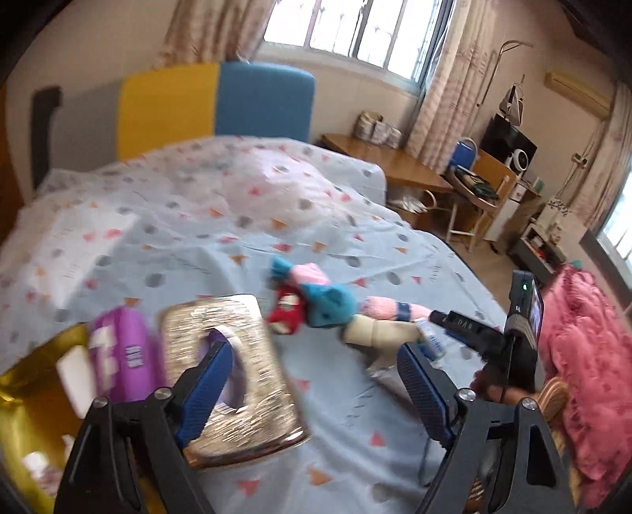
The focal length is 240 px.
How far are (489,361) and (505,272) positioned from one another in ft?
7.17

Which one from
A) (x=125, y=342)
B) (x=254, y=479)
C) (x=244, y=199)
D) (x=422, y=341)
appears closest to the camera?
(x=125, y=342)

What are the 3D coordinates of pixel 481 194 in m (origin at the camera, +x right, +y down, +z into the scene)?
(1.126, -0.545, 1.277)

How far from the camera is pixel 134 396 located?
0.13m

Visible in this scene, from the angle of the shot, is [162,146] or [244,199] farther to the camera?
[162,146]

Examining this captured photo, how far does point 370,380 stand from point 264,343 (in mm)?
186

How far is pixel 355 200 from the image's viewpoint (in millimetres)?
635

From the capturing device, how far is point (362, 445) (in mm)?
253

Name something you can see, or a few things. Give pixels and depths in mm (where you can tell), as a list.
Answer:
- ornate metal tissue box [236, 375]
- purple box [126, 356]: 143 mm
- pink bedspread [584, 375]
- gold tray [23, 379]
- blue plush [331, 308]: 340 mm

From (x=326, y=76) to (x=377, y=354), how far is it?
1.27 m

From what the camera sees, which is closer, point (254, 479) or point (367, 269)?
point (254, 479)

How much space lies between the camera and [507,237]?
1.95 metres

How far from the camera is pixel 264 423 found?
172 millimetres

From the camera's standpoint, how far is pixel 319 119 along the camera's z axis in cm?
109.8

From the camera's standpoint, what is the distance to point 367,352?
35.9 centimetres

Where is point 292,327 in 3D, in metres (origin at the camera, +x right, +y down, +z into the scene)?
(-0.031, 0.073, 0.341)

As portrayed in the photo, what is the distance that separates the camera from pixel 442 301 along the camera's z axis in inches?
18.68

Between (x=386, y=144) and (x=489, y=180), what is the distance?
108.6 cm
